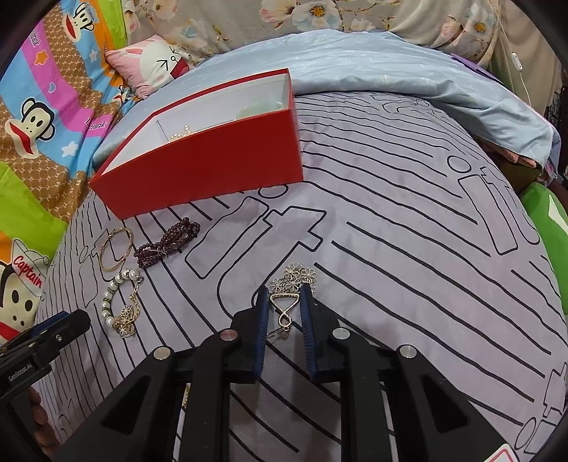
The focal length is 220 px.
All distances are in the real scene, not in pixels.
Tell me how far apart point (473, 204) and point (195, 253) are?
22.7 centimetres

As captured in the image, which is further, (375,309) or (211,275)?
(211,275)

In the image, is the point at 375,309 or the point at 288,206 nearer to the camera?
the point at 375,309

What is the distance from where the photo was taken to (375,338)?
4.06 inches

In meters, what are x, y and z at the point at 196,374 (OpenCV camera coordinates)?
(-0.028, 0.043, 0.057)

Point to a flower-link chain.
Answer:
(287, 292)

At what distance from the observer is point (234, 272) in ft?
0.480

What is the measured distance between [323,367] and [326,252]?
0.083m

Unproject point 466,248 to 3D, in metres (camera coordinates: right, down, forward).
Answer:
(0.124, 0.006, 0.113)

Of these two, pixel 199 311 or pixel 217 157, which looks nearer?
pixel 199 311

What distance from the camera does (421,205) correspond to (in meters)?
0.141

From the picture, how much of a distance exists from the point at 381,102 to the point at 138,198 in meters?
0.335

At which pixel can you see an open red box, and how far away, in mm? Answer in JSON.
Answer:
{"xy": [213, 167], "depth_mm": 167}

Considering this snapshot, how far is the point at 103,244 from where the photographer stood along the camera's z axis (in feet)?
0.654

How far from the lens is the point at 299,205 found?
16.6 cm

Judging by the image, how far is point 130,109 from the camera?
596 mm

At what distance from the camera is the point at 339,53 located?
1.338ft

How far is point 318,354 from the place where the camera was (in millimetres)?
71

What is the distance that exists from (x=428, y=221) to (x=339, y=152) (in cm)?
10.7

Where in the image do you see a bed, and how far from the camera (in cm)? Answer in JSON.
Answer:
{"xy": [408, 220], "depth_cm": 13.7}
